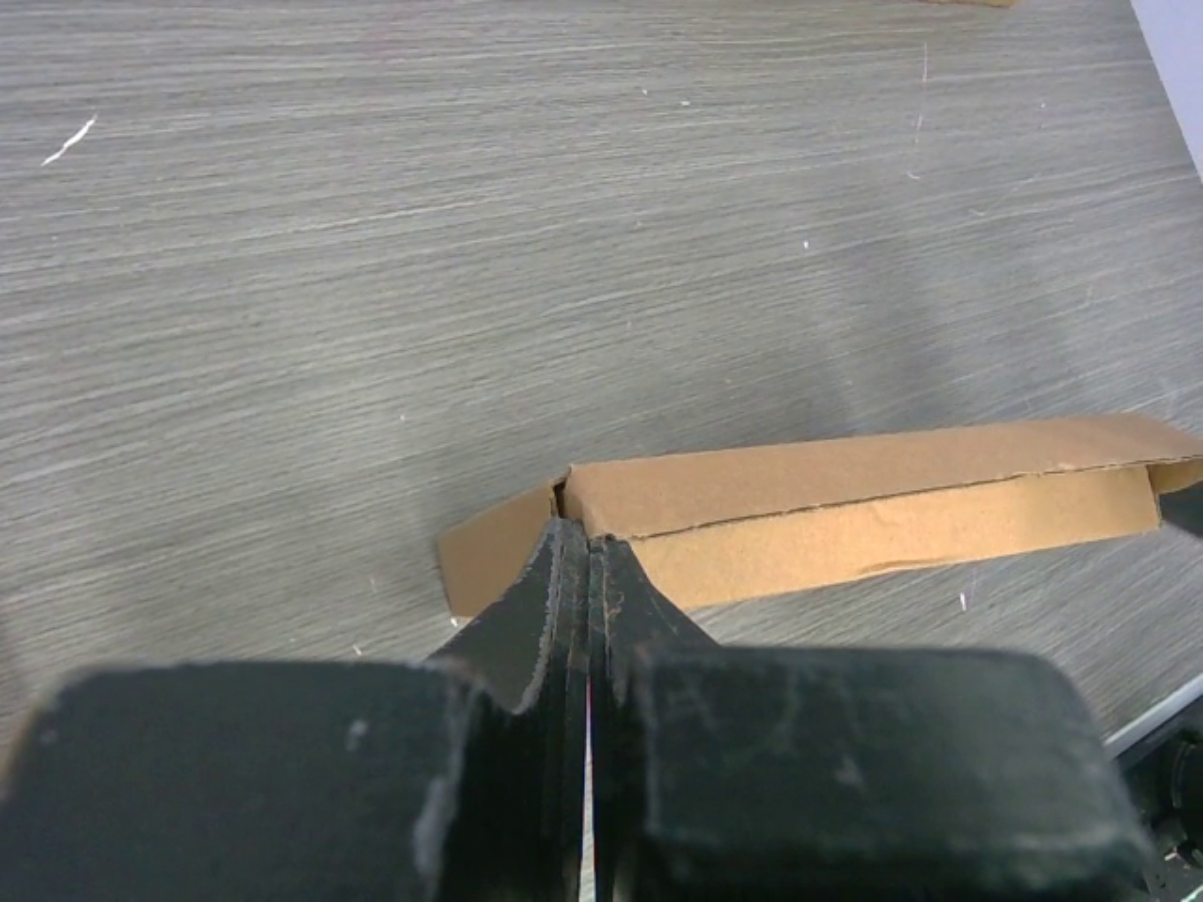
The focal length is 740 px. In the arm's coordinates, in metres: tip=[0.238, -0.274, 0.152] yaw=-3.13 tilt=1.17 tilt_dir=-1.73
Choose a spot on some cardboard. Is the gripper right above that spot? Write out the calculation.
Cardboard: at (734, 525)
Where the gripper would land: (462, 587)
Gap right in the picture ≈ 0.033 m
Gap up in the picture ≈ 0.006 m
Picture right, in the arm's axes = (cos(yaw), sin(yaw)) = (cos(-3.13), sin(-3.13)) = (-1.000, -0.012)
Picture up, in the arm's axes = (-sin(yaw), cos(yaw)) = (0.012, -1.000)
Move = gap right × picture right + gap up × picture up = 0.033 × (-1.000, -0.012) + 0.006 × (0.012, -1.000) = (-0.033, -0.006) m
New position = tip + move = (0.238, -0.274) + (-0.033, -0.006) = (0.205, -0.280) m
Length of the move = √((-0.033)² + (-0.006)²) = 0.034 m
Lined up (within 0.02 m)? 0.034 ≥ 0.02, so no
